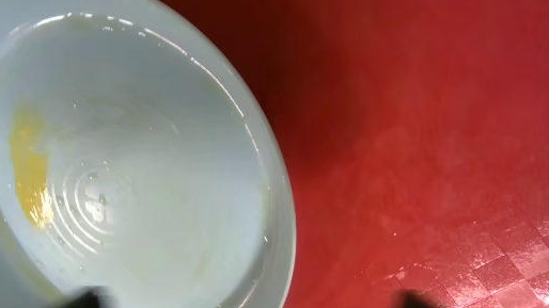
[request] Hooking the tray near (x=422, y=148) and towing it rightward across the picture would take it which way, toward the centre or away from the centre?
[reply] Away from the centre
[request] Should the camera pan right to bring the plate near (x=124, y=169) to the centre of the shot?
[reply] No
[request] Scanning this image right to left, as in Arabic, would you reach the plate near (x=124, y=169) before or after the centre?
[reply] After
